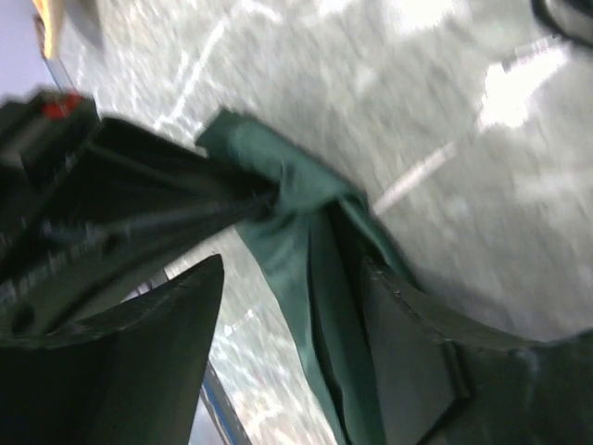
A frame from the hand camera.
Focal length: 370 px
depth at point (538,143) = 9.1 cm
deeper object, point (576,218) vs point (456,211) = Point (456,211)
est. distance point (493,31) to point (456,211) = 5.1 cm
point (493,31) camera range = 9.0 cm
